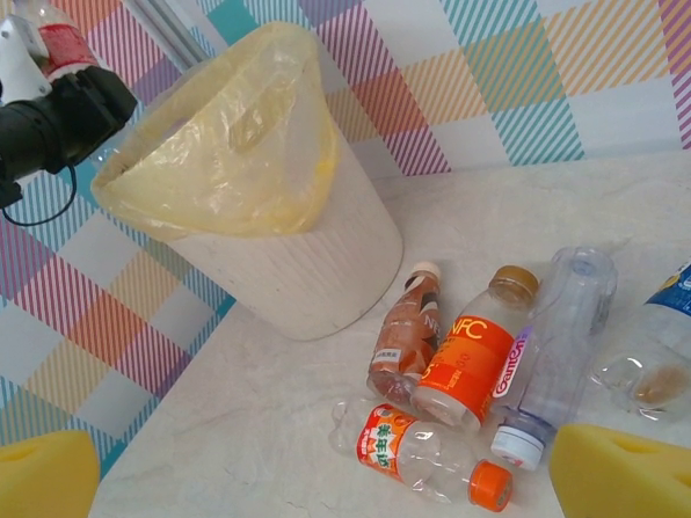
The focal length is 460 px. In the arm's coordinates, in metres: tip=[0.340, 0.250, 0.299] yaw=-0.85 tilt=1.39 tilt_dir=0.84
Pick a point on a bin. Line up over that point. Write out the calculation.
Bin: at (298, 265)
Spot straight below the gripper: below the picture
Offset right in the picture ≈ -0.129 m
Offset up in the picture ≈ 0.337 m
Picture right, in the arm's axes = (cos(yaw), sin(yaw)) = (cos(-0.85), sin(-0.85)) = (0.660, -0.751)
Picture up, in the arm's axes = (-sin(yaw), cos(yaw)) = (0.751, 0.660)
Move = offset right × picture right + offset up × picture up = -0.129 × (0.660, -0.751) + 0.337 × (0.751, 0.660) = (0.168, 0.319) m
New position = tip + move = (0.340, 0.250) + (0.168, 0.319) = (0.508, 0.569) m
Distance to move = √(0.168² + 0.319²) = 0.361 m
Lined up before moving (within 0.02 m)? 0.361 ≥ 0.02, so no
